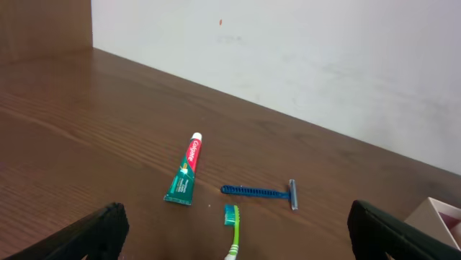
Say how far the tool tip is from the toothpaste tube. No need to be exact.

About 22 centimeters.

Current distance from fingertips to the blue ribbed handle? No need to be exact.

It measures 25 centimeters.

